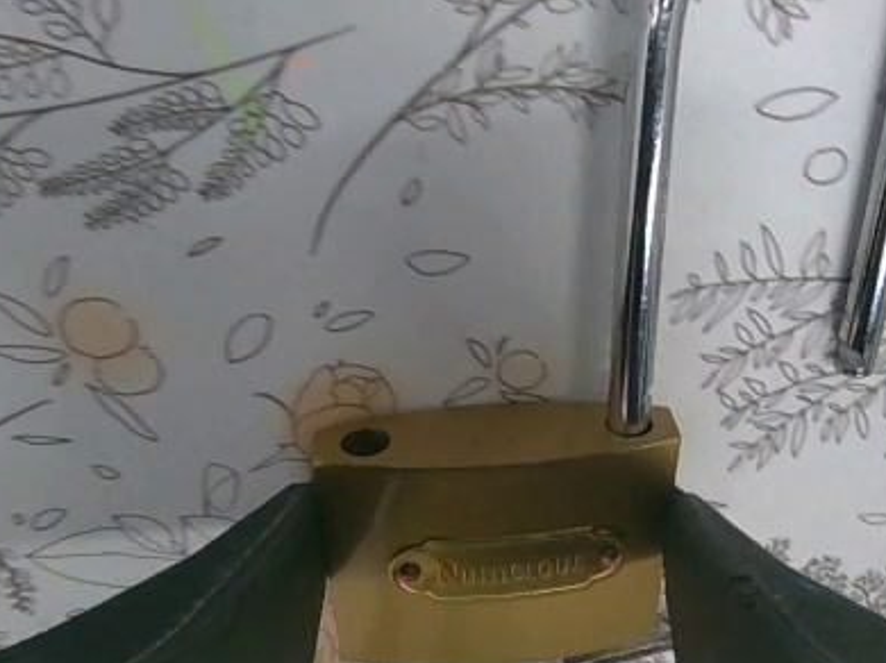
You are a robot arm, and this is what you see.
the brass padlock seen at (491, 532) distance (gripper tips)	1.3 cm
